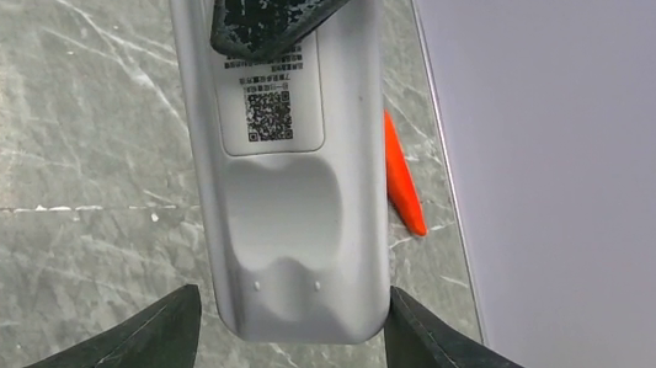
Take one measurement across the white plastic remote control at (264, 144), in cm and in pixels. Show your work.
Physical size: about 4.6 cm
Opposite edges: (193, 147), (382, 141)
Size in the image = sqrt((382 - 193)^2 + (147 - 141)^2) = 189 px
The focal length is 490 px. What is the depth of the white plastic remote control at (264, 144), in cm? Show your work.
Depth = focal length * physical size / size in the image = 490 * 4.6 / 189 = 11.9 cm
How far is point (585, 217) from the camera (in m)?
0.596
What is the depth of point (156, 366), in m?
0.111
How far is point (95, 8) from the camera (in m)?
0.397
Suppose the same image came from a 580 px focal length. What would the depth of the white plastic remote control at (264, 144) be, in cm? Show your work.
Depth = focal length * physical size / size in the image = 580 * 4.6 / 189 = 14.1 cm
